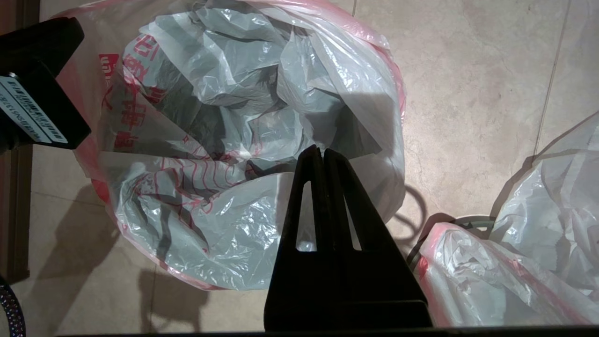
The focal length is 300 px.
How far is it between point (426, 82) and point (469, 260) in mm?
273

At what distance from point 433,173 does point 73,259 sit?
2.388ft

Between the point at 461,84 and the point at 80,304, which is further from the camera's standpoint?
the point at 80,304

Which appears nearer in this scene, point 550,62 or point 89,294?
point 550,62

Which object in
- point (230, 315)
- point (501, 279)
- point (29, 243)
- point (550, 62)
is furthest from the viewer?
point (29, 243)

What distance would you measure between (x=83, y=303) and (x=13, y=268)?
166mm

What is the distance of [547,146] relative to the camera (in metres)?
0.447

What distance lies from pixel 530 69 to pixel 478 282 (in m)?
0.323

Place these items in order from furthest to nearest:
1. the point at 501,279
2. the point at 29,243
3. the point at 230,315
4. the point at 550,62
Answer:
the point at 29,243
the point at 230,315
the point at 550,62
the point at 501,279

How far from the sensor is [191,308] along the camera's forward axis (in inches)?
22.88

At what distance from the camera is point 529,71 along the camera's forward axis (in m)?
0.440

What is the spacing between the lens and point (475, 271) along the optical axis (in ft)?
1.426

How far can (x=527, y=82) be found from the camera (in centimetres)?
44.2

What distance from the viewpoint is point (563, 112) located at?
0.438 meters

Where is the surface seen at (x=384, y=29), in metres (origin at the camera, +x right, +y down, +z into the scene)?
(0.130, -0.220, 0.470)

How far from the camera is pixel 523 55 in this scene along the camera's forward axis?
0.439 m

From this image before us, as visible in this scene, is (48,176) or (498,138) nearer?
(498,138)

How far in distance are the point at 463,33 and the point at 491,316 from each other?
0.413 m

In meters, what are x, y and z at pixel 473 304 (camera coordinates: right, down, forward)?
(0.249, 0.195, 0.432)

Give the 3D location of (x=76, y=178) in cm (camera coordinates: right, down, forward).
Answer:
(-45.8, 1.7, 60.5)

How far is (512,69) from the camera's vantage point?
444 mm

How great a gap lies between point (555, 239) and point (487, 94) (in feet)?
0.725

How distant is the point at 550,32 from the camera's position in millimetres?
429
